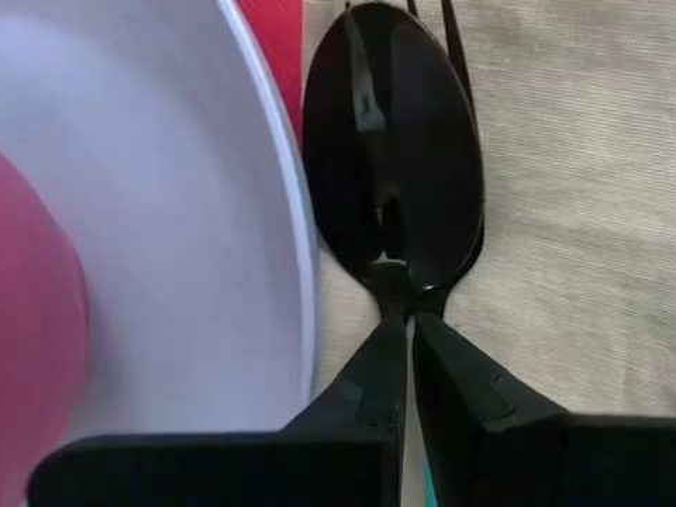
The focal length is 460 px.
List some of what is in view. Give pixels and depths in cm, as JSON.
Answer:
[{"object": "dark glossy spoon", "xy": [393, 157], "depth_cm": 11.5}, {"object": "beige cloth napkin", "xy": [609, 211], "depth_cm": 9.5}]

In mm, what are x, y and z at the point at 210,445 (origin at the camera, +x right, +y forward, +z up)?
(-9, 34, -14)

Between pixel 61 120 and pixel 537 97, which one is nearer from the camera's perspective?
pixel 537 97

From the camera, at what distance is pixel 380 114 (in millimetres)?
116

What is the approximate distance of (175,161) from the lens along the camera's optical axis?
0.14 m

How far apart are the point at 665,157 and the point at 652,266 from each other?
23 millimetres

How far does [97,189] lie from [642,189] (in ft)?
0.51

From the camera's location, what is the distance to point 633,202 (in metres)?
0.09

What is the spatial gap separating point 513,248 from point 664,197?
3.2cm

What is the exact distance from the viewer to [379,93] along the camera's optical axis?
4.54 inches

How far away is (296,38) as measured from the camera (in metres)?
0.12

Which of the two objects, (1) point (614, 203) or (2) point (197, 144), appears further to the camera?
(2) point (197, 144)

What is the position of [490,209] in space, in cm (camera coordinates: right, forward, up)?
(3.7, 10.7, 1.1)

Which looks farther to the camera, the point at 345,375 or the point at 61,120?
the point at 61,120

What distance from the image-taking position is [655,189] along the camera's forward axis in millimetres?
91

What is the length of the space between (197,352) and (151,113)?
0.08 m

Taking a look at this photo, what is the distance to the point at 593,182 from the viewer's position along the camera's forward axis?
0.10 metres

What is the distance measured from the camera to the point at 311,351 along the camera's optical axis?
4.96 inches
